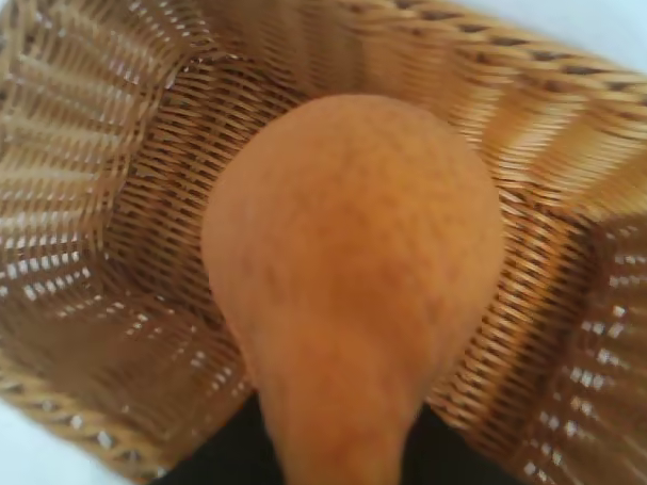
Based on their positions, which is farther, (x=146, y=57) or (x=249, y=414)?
(x=146, y=57)

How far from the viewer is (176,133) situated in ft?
0.821

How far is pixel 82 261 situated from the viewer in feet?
0.813

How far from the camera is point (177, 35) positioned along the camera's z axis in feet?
0.778

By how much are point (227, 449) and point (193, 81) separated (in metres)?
0.208

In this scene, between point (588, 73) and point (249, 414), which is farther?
point (588, 73)

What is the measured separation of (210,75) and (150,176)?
5.4 cm

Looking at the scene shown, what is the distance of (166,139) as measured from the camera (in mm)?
251

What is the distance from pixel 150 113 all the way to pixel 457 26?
148 millimetres

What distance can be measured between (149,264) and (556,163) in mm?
176

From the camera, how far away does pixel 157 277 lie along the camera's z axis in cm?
24.9

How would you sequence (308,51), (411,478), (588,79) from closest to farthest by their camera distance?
(411,478) → (588,79) → (308,51)

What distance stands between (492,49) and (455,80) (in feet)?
0.063

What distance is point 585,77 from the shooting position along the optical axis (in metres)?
0.161

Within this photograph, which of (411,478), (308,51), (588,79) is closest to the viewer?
(411,478)

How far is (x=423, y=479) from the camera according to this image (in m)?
0.068

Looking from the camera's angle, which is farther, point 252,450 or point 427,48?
point 427,48

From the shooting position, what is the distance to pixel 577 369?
22.6 cm

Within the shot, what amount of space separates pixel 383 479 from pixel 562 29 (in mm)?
232

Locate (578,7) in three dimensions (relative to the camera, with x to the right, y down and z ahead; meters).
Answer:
(0.112, -0.103, 0.238)

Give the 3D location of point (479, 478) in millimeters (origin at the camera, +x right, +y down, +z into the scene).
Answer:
(19, 29, 68)

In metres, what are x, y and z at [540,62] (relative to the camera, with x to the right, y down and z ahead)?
(0.066, -0.054, 0.164)

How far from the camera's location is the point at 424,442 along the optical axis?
7.7cm
